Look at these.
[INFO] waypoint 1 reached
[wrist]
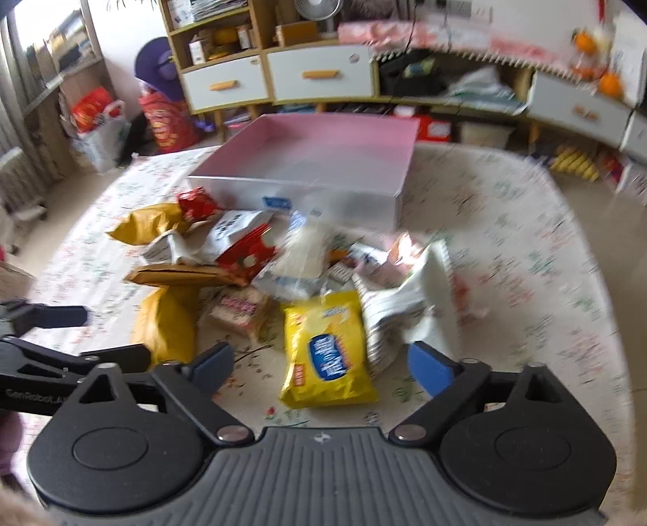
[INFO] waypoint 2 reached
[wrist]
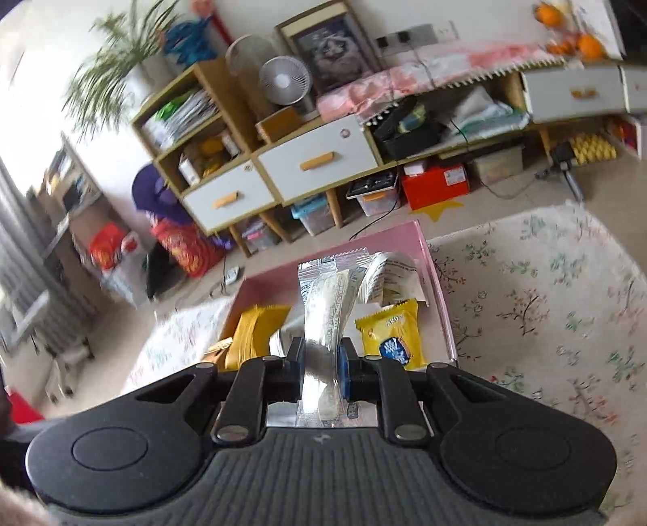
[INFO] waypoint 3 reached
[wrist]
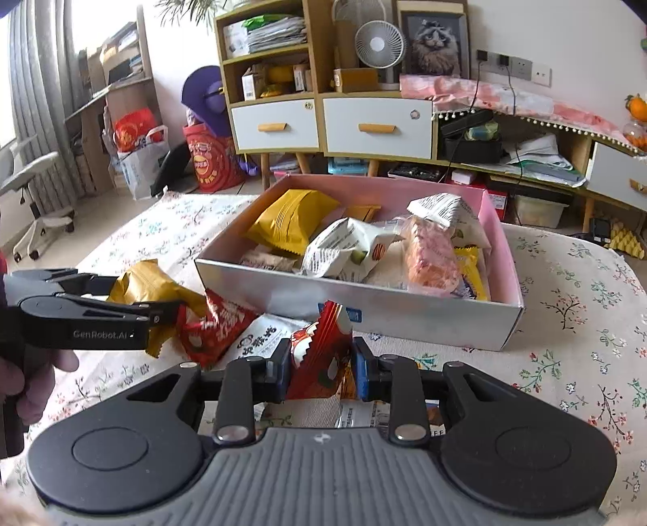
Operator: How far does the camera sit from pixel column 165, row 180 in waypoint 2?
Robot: 1136mm
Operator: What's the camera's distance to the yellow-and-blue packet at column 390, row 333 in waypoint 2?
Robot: 261mm
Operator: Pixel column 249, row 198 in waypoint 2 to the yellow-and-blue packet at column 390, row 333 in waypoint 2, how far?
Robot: 962mm
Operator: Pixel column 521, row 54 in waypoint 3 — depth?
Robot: 704mm
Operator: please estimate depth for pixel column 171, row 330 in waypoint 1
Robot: 207mm
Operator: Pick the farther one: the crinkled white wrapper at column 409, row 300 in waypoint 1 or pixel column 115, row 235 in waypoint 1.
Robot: Pixel column 115, row 235 in waypoint 1
